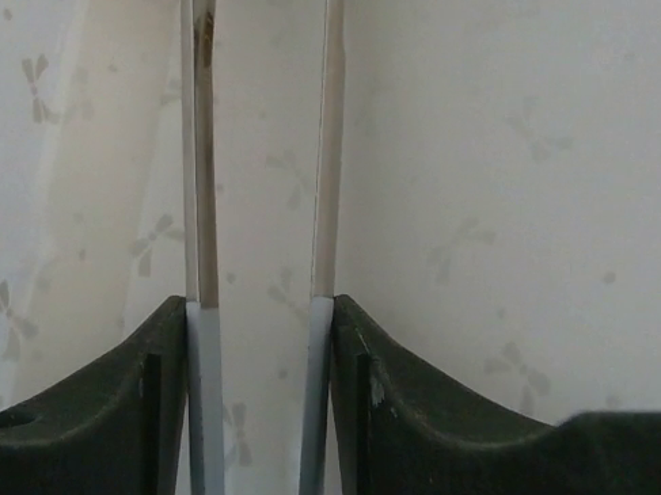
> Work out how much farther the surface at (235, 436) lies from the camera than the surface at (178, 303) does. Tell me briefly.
46 millimeters farther.
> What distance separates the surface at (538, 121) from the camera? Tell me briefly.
143 millimeters or so.
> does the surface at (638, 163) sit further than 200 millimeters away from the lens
No.
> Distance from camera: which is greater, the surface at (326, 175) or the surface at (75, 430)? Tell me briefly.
The surface at (326, 175), it's more distant.
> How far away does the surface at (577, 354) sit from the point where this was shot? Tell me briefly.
I'd estimate 140 millimeters.
